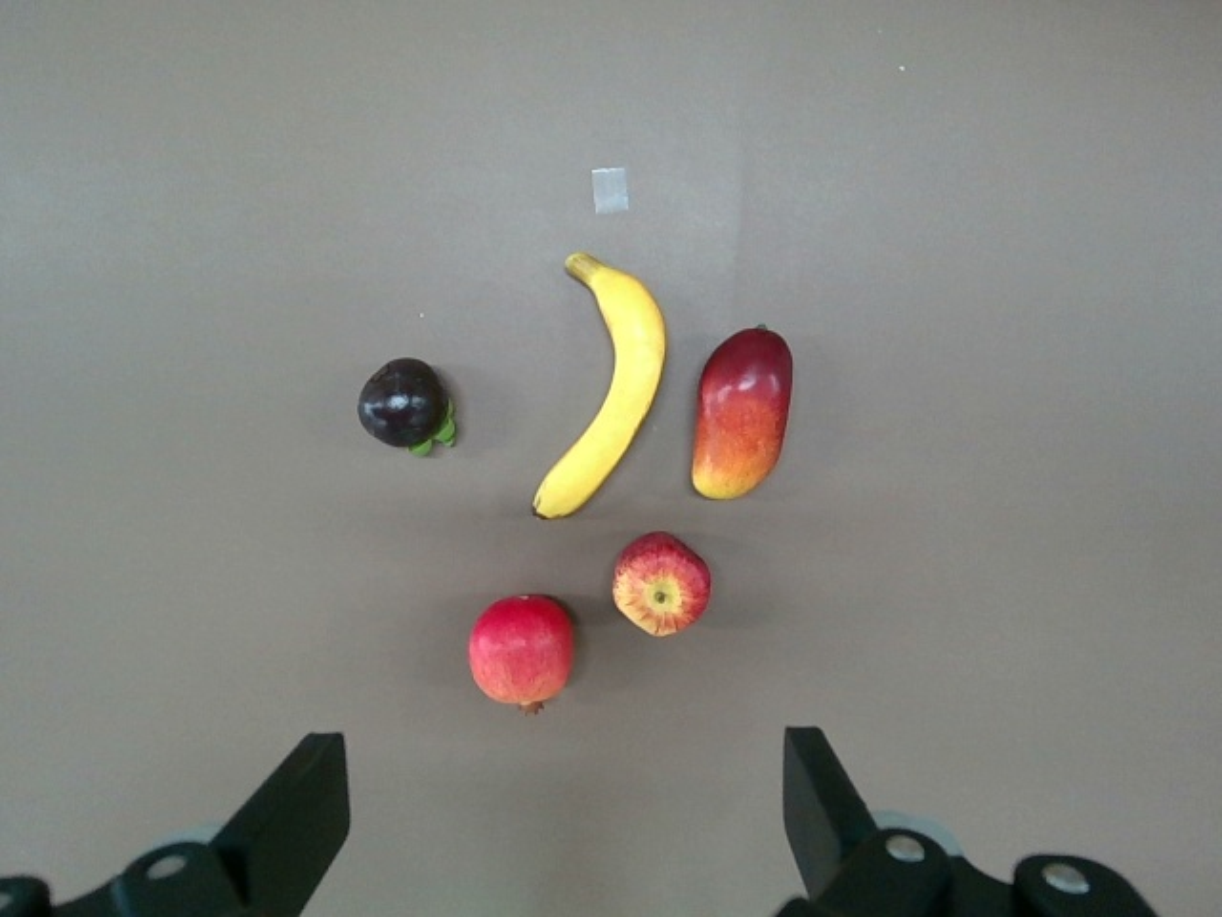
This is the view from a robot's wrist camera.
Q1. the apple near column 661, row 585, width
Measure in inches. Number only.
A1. 3

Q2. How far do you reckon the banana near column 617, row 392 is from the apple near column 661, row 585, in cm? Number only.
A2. 14

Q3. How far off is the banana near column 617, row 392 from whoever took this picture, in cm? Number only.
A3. 51

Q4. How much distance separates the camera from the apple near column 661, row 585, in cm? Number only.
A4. 51

